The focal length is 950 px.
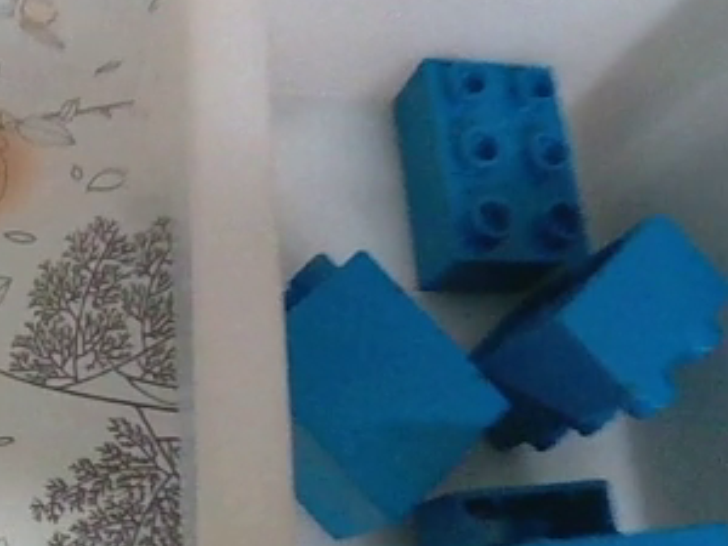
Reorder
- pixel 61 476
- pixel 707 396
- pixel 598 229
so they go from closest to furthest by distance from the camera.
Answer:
pixel 61 476 < pixel 707 396 < pixel 598 229

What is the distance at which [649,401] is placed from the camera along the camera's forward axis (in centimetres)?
16.4

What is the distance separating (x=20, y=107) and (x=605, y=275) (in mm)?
123

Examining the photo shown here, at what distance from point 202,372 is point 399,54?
0.378ft

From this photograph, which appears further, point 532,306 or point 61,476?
point 532,306

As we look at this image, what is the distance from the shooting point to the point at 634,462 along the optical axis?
8.33 inches

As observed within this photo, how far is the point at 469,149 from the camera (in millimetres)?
200

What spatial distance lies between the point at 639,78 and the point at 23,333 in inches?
5.58

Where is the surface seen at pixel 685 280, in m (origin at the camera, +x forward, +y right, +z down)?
(0.175, 0.056, 0.001)

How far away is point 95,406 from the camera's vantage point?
179 millimetres

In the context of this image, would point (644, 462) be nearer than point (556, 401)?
No

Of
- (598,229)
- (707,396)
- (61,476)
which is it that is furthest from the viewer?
(598,229)

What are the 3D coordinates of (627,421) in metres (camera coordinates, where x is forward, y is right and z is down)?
(0.214, 0.057, 0.032)

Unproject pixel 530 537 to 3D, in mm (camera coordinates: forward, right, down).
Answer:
(176, 30, 48)

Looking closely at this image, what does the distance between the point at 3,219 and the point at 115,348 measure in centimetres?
3.5

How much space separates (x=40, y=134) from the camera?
0.641ft

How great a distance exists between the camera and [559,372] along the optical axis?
0.173 meters

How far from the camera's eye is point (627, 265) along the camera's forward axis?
0.172 metres

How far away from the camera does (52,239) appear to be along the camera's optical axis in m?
0.188

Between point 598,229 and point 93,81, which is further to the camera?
point 598,229

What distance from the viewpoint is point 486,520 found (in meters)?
0.175

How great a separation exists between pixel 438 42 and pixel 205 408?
0.120 m

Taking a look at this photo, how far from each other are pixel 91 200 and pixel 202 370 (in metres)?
0.096
